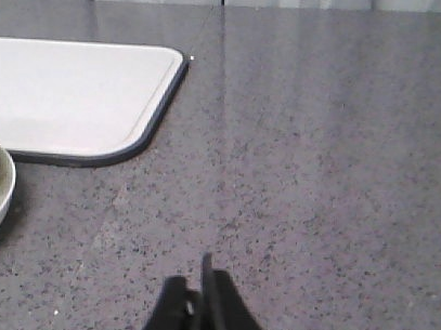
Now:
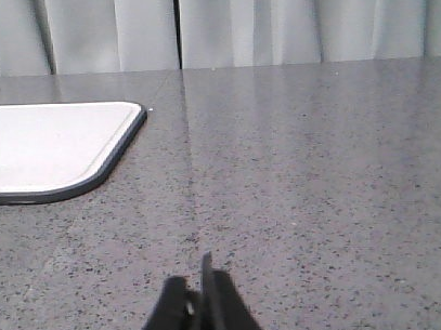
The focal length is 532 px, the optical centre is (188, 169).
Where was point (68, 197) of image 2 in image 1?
[113, 162]
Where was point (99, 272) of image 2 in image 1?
[144, 253]
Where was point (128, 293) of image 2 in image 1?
hidden
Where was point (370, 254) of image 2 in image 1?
[404, 261]
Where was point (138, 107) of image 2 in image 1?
[179, 56]
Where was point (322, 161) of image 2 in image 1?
[364, 143]
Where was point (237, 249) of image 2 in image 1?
[276, 242]
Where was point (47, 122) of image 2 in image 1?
[88, 66]
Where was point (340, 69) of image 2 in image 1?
[391, 22]
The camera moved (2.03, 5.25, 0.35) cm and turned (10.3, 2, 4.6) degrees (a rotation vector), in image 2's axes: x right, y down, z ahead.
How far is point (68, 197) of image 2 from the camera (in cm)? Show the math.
Same point in image 1: (113, 162)
Lens distortion: small
With the camera's turn undone = (113, 162) rotated by (-10.3, -2, -4.6) degrees = (96, 266)
Disparity in y = 266 - 197 = 69 px
Pixels from centre = 266 - 169 = 97 px
Depth = (focal length * move down - pixels from centre * move ahead) / disparity = (532 * 5.25 - 97 * 0.35) / 69 = (2793 - 33.95) / 69 = 2759.05 / 69 = 40.0 cm
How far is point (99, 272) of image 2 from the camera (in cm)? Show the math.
Same point in image 1: (144, 253)
Lens distortion: small
With the camera's turn undone = (144, 253) rotated by (-10.3, -2, -4.6) degrees = (134, 360)
Disparity in y = 360 - 272 = 88 px
Pixels from centre = 360 - 169 = 191 px
Depth = (focal length * move down - pixels from centre * move ahead) / disparity = (532 * 5.25 - 191 * 0.35) / 88 = (2793 - 66.85) / 88 = 2726.15 / 88 = 31.0 cm
